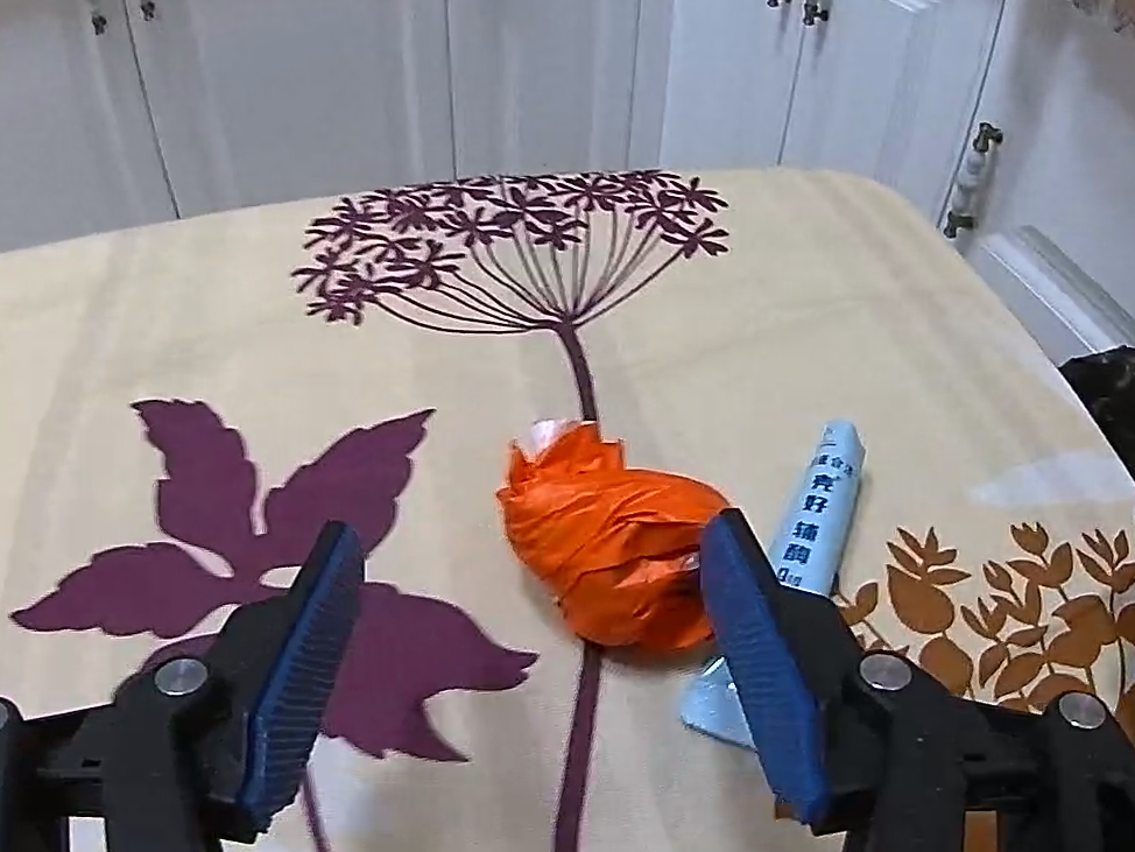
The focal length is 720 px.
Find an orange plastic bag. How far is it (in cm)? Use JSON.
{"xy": [608, 533], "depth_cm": 13.4}
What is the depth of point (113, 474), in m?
0.185
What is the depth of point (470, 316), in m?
0.235
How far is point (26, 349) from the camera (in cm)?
22.4
